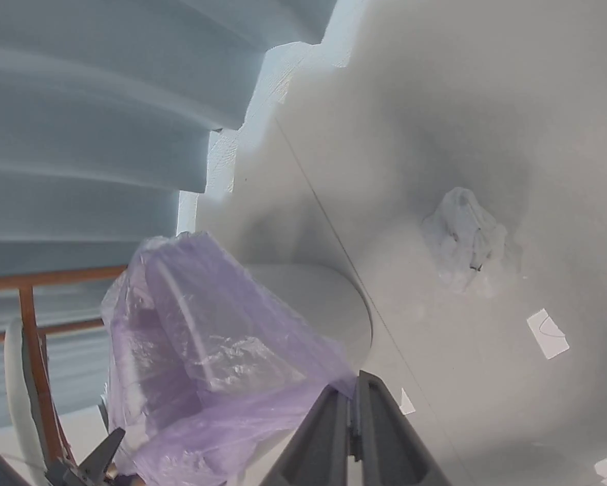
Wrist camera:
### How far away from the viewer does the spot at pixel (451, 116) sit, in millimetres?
I'd estimate 258 mm.

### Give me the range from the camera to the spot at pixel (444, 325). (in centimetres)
It's about 26.6 cm away.

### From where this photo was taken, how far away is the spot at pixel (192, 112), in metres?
It's roughly 0.415 m from the lens.

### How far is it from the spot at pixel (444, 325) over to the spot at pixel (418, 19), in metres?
I get 0.407 m.

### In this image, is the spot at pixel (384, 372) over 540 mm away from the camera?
No

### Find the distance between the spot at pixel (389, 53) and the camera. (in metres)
Approximately 0.308 m.

